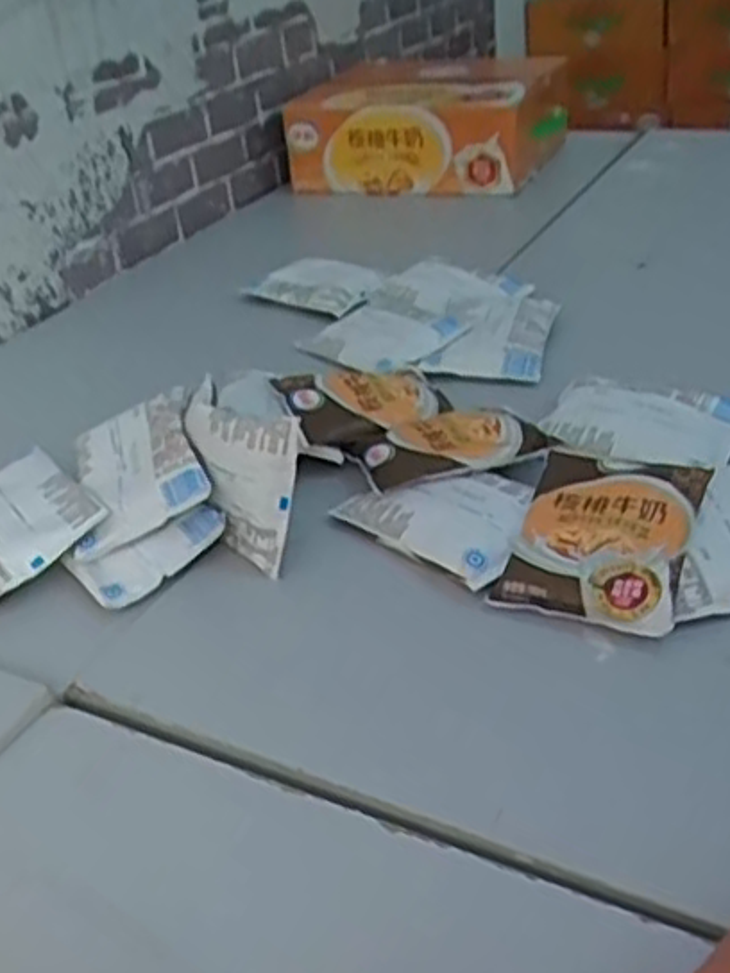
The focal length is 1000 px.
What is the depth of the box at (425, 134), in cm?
129.2
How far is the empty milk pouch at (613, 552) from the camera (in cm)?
56.8
